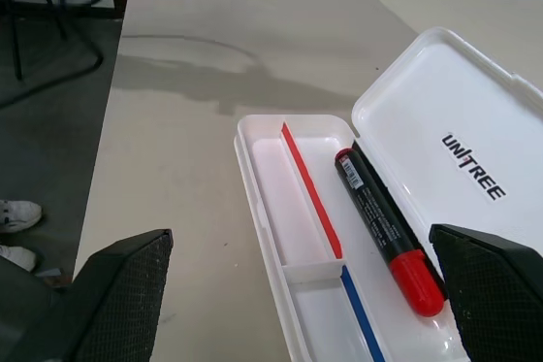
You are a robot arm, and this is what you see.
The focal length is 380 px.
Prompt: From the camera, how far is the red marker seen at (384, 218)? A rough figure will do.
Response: about 9 in

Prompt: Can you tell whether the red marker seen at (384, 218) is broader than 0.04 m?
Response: no

